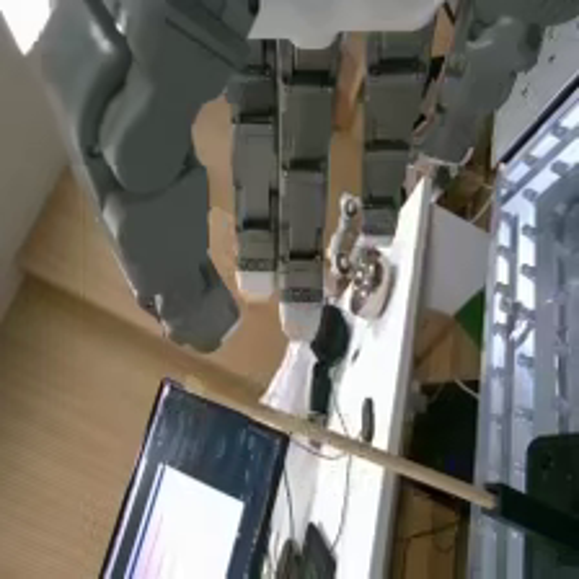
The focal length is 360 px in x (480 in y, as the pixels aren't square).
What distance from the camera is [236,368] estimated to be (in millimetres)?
2448

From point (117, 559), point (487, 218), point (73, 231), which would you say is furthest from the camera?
point (73, 231)

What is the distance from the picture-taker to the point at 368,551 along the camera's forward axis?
1.577ft

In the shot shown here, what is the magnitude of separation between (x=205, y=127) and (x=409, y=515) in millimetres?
2671

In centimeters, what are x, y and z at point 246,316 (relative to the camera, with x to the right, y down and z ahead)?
(-33.3, 15.3, 255.2)

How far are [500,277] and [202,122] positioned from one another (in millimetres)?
3145

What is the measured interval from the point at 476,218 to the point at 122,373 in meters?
2.331

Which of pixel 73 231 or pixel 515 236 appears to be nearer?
pixel 515 236

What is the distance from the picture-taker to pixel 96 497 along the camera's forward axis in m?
2.229

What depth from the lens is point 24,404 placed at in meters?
2.288

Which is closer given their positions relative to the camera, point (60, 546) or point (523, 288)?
point (523, 288)

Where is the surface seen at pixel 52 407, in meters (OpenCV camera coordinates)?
(-1.581, 0.590, 2.311)

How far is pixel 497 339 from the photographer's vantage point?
250 mm

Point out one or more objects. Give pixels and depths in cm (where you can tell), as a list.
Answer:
- chopstick (337,443)
- screen (195,505): 79.1 cm

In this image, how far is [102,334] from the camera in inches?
97.10

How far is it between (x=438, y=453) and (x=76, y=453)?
231.6 cm

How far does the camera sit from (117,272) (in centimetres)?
243.3

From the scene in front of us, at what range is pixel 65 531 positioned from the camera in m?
2.160
